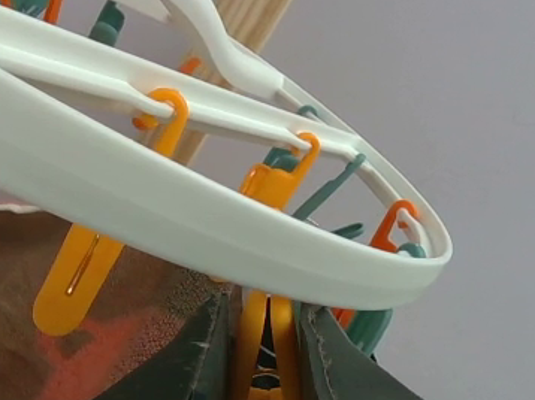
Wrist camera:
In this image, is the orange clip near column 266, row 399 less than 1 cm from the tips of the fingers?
Nope.
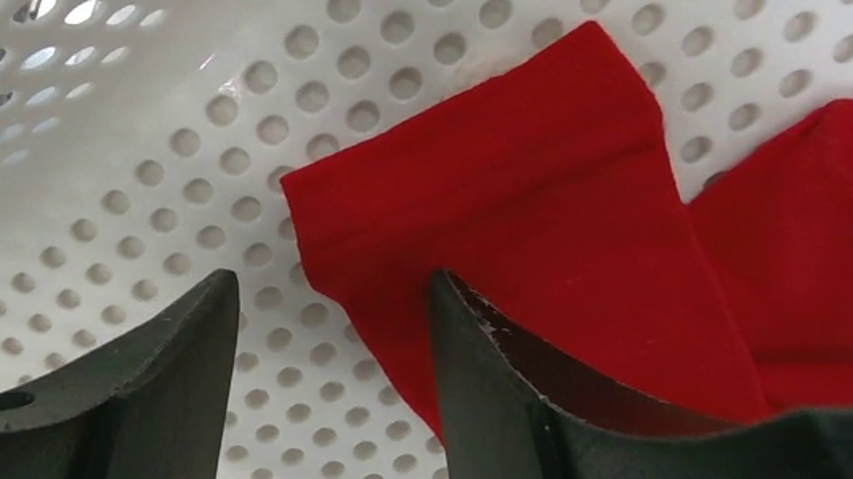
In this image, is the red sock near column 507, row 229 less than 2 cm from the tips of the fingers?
Nope.
